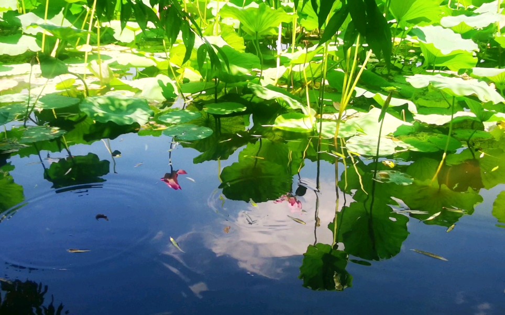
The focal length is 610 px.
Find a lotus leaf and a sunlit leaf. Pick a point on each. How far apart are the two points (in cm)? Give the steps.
Lotus leaf: pixel (179, 116), depth: about 303.6 cm
Sunlit leaf: pixel (117, 109), depth: about 294.2 cm
Offset in the image plane: about 29.0 cm
Depth offset = 303.6 - 294.2 = 9.4 cm
Straight-line distance = sqrt(offset in the image plane^2 + depth offset^2) = sqrt(29.0^2 + 9.4^2) = 30.5 cm
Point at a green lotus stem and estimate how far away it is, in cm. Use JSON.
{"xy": [447, 143], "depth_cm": 265.5}
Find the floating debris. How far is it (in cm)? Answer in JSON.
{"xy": [430, 255], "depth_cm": 201.0}
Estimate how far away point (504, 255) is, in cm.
202.5
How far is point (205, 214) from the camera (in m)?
2.183
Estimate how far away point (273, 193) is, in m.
2.341
